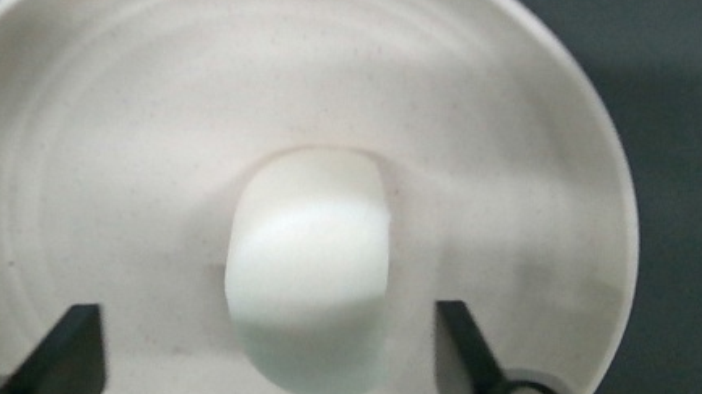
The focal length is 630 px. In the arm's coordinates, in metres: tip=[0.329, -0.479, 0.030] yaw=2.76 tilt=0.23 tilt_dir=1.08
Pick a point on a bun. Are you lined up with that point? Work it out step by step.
Bun: at (309, 275)
Spot straight below the gripper: (271, 348)
Gap right in the image ≈ 0.010 m
Gap up in the image ≈ 0.026 m
Image right, in the arm's axes = (cos(yaw), sin(yaw)) = (cos(2.76), sin(2.76)) = (-0.928, 0.372)
Image up, in the arm's axes = (-sin(yaw), cos(yaw)) = (-0.372, -0.928)
Move = gap right × image right + gap up × image up = 0.010 × (-0.928, 0.372) + 0.026 × (-0.372, -0.928) = (-0.019, -0.020) m
Goal = tip + move = (0.329, -0.479) + (-0.019, -0.020) = (0.310, -0.499) m
Length of the move = √((-0.019)² + (-0.020)²) = 0.028 m
Lined up (within 0.02 m)? 0.028 ≥ 0.02, so no
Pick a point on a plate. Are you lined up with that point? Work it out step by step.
Plate: at (78, 138)
Spot straight below the gripper: (271, 348)
Gap right in the image ≈ -0.057 m
Gap up in the image ≈ 0.048 m
Image right, in the arm's axes = (cos(yaw), sin(yaw)) = (cos(2.76), sin(2.76)) = (-0.928, 0.372)
Image up, in the arm's axes = (-sin(yaw), cos(yaw)) = (-0.372, -0.928)
Move = gap right × image right + gap up × image up = -0.057 × (-0.928, 0.372) + 0.048 × (-0.372, -0.928) = (0.035, -0.066) m
Goal = tip + move = (0.329, -0.479) + (0.035, -0.066) = (0.364, -0.545) m
Length of the move = √(0.035² + (-0.066)²) = 0.075 m
Lined up (within 0.02 m)? 0.075 ≥ 0.02, so no
